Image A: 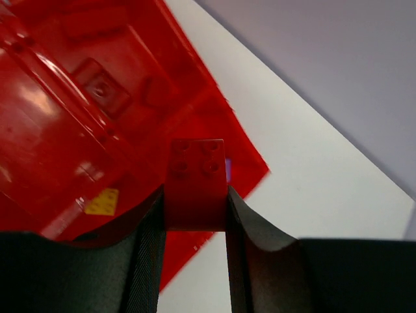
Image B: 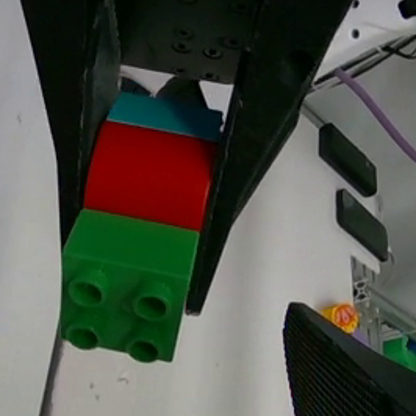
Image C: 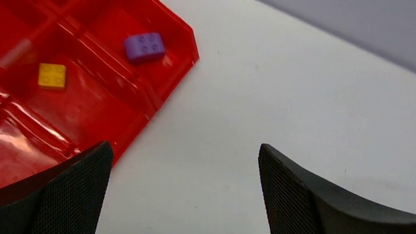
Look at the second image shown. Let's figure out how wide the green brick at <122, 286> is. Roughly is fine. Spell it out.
three centimetres

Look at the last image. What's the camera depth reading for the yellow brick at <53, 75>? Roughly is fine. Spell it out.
forty-two centimetres

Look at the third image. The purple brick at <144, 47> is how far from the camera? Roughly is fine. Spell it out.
forty-six centimetres

